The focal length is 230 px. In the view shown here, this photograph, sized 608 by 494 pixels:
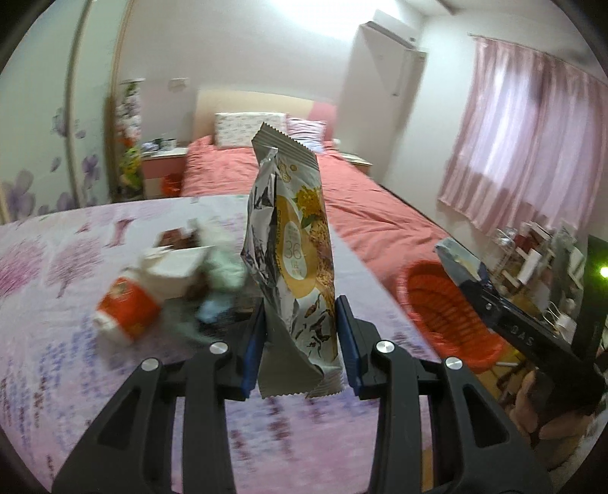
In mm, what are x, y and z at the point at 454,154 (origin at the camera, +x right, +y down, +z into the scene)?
(1738, -1072, 2110)

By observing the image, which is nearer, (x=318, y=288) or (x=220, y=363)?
(x=220, y=363)

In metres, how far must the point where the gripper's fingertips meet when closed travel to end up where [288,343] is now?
0.035

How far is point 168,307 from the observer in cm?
21.5

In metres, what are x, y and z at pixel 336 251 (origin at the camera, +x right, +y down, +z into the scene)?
(0.063, 0.007, 0.433)

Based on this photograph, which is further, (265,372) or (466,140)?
(466,140)

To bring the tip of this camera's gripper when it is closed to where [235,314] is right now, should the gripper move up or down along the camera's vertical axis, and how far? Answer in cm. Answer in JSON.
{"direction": "down", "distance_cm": 4.4}

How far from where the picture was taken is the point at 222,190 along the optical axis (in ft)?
3.833

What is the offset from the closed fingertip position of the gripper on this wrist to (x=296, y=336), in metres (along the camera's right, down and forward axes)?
(-0.002, 0.004, -0.033)

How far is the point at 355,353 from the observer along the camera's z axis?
0.076 meters

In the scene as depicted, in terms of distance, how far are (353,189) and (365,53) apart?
200.4cm

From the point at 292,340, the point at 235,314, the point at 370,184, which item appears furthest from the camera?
the point at 370,184

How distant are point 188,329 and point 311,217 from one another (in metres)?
0.171

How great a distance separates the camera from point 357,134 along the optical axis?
2.675 m

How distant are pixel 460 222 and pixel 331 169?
5.510 feet

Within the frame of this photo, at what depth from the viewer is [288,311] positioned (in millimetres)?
99

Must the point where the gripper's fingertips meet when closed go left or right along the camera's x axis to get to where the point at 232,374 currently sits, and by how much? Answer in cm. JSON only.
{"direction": "left", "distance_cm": 2.2}

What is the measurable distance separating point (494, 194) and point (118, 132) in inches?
145.27

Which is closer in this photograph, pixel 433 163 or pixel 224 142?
pixel 224 142

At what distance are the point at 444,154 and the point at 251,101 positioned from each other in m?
2.283

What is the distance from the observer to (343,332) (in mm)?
96

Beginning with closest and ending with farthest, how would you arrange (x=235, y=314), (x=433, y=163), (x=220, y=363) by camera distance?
(x=220, y=363), (x=235, y=314), (x=433, y=163)

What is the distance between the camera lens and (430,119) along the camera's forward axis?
235.7 cm

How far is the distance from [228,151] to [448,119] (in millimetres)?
2556

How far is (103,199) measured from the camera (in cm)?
154.5

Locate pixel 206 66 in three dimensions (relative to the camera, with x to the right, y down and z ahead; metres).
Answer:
(-0.912, -1.718, 1.568)

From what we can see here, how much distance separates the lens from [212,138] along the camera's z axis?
73.44 inches
